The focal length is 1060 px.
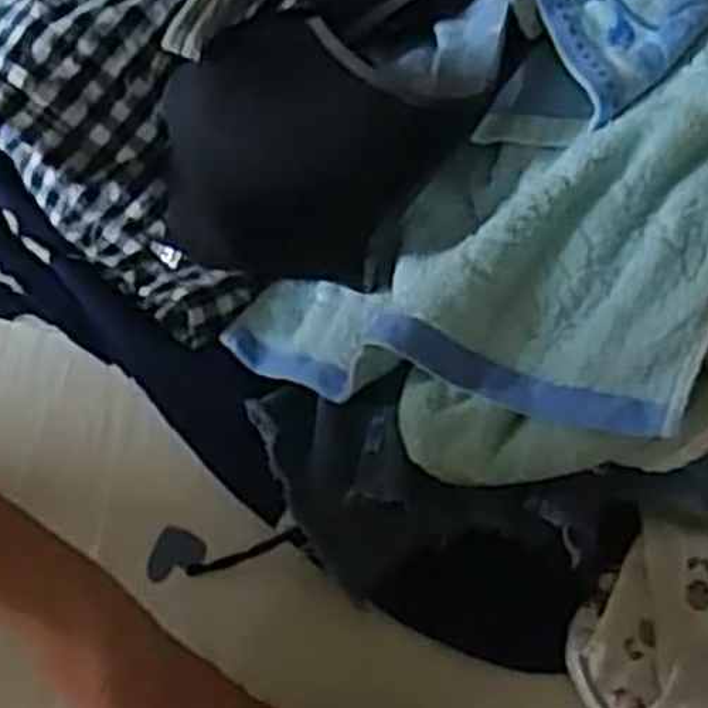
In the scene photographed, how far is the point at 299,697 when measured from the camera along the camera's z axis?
1.752 feet

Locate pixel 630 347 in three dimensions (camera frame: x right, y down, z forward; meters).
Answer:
(0.124, -0.003, 0.464)

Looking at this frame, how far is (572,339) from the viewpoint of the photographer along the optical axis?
483mm

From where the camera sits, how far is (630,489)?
1.710 feet

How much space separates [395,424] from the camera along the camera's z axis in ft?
1.71

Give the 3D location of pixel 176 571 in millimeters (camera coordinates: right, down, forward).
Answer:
(-90, 113, 567)

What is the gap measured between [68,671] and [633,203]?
1.032ft

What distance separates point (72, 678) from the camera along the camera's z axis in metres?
0.43

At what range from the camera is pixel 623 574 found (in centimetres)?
50.4

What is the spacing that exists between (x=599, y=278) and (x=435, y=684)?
8.49 inches

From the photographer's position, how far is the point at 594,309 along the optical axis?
1.583 feet

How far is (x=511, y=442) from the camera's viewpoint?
0.48 metres

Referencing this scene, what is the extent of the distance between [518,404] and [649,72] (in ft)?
0.61

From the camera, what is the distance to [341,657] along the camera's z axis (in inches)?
21.20

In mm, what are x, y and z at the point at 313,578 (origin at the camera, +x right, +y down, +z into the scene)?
(-19, 115, 553)
